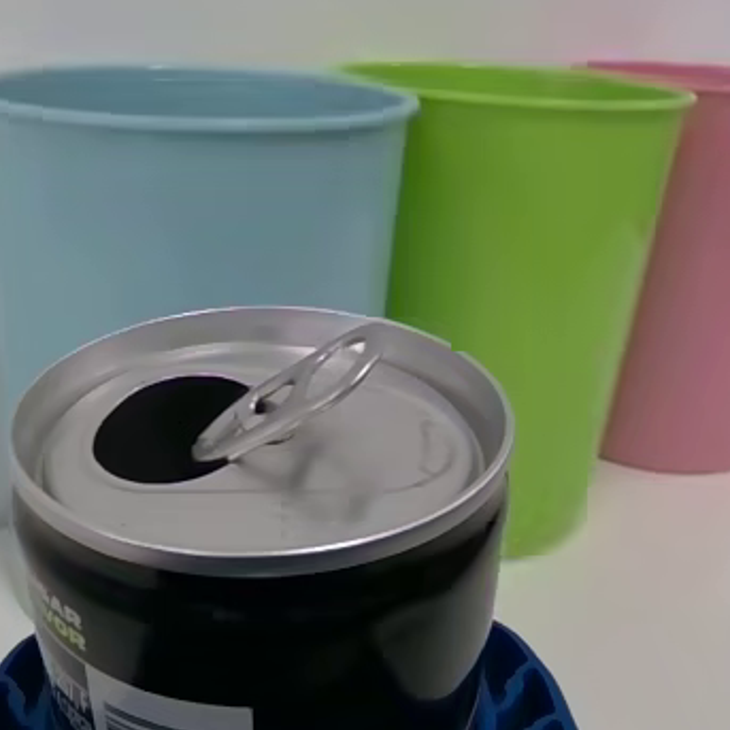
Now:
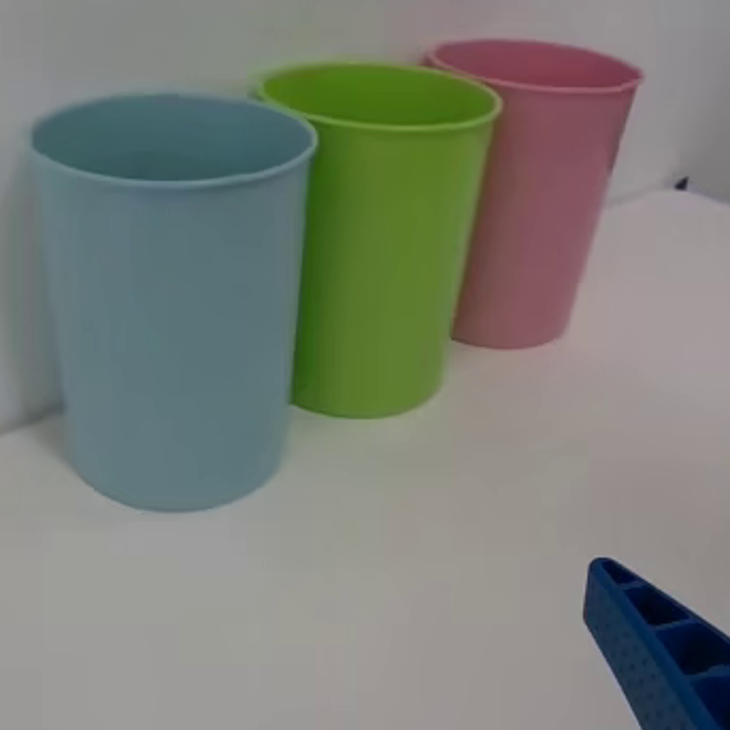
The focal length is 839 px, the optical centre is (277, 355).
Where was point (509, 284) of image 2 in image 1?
[685, 378]
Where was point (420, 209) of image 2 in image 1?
[572, 237]
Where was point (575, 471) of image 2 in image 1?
out of view
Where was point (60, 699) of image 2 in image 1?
out of view
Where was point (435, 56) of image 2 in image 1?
[578, 69]
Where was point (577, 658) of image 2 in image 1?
out of view
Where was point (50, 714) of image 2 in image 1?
out of view
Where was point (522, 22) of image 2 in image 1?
[691, 44]
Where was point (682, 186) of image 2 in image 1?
out of view
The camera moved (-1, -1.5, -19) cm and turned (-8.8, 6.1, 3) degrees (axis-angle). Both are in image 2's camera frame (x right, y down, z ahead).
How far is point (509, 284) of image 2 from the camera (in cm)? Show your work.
Same point in image 1: (685, 378)
Lens distortion: small
Corrected for the turn = (685, 378) rotated by (8.8, -6.1, -3) degrees = (580, 232)
Disparity in x = 580 − 509 = 71 px
Pixels from centre = 580 − 277 = 303 px
Depth = (focal length × move right − pixels from centre × move ahead) / disparity = (839 × (-1) − 303 × (-19)) / 71 = (-839 − (-5757)) / 71 = 4918 / 71 = 69.3 cm
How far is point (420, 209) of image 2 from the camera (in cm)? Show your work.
Same point in image 1: (572, 237)
Lens distortion: small
Corrected for the turn = (572, 237) rotated by (8.8, -6.1, -3) degrees = (473, 94)
Disparity in y = 94 − 209 = -115 px
Pixels from centre = 94 − 355 = -261 px
Depth = (focal length × move down − pixels from centre × move ahead) / disparity = (839 × (-1.5) − (-261) × (-19)) / (-115) = (-1258.5 − 4959) / (-115) = -6217.5 / (-115) = 54.1 cm
